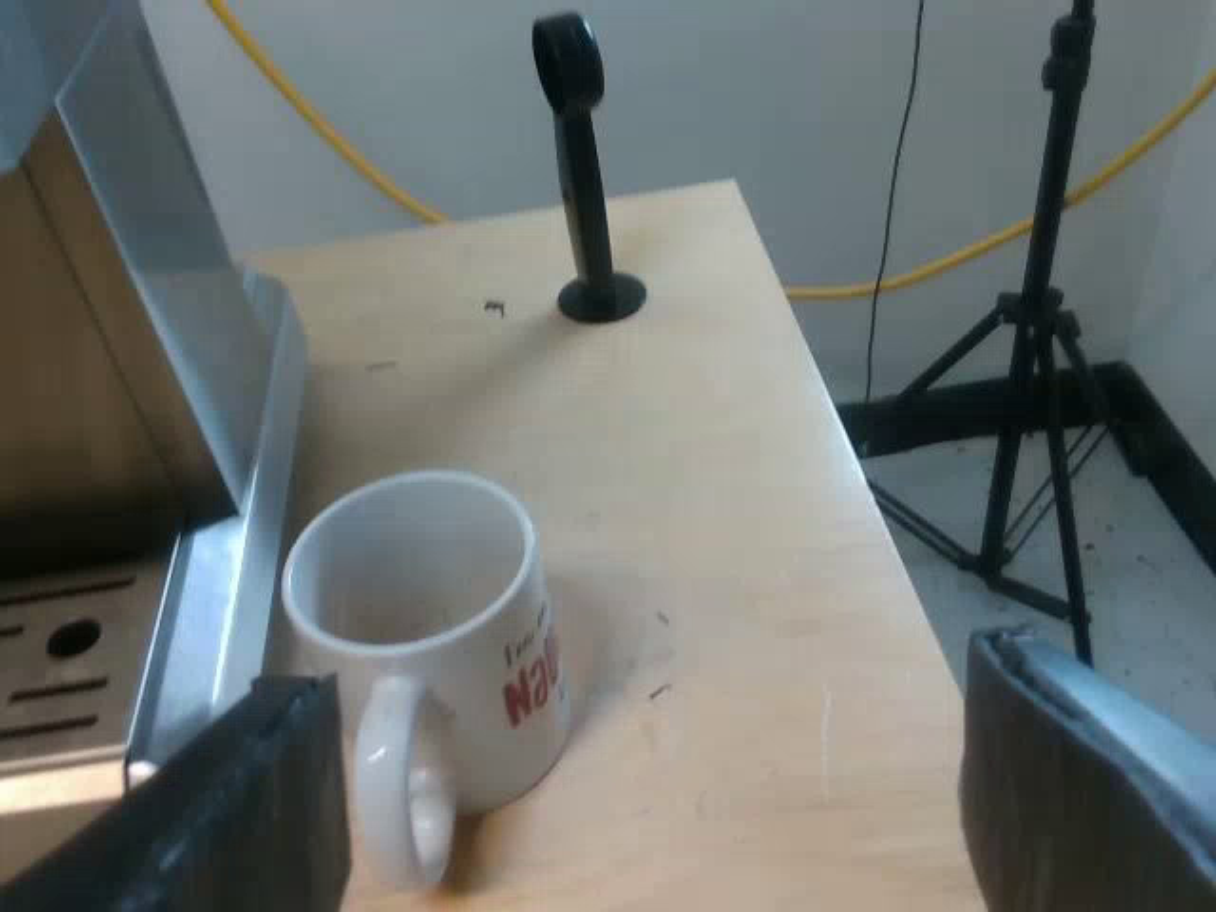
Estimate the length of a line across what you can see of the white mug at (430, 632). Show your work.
True size ≈ 12.1 cm
Edge pixels: (380, 480), (488, 807)
Size in pixels = sqrt((488 - 380)^2 + (807 - 480)^2) = 344 px
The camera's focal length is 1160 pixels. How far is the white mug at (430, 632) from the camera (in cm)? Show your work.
Distance = focal length * true size / size in pixels = 1160 * 12.1 / 344 = 40.8 cm
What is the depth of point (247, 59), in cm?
117.7
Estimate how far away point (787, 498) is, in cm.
52.2
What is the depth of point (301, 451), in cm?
57.9
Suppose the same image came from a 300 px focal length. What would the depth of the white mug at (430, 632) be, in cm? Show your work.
Distance = focal length * true size / size in pixels = 300 * 12.1 / 344 = 10.6 cm
